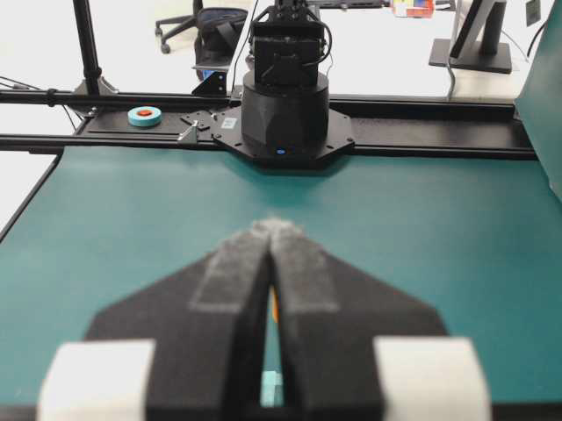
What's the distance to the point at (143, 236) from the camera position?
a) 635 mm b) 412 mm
a
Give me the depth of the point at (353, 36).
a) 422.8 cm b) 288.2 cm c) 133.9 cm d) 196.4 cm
c
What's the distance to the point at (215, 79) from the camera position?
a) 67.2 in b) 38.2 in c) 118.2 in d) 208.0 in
b
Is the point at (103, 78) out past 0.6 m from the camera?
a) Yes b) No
a
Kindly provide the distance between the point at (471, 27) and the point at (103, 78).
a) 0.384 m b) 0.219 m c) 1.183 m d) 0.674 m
d
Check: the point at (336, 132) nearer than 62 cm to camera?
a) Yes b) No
b
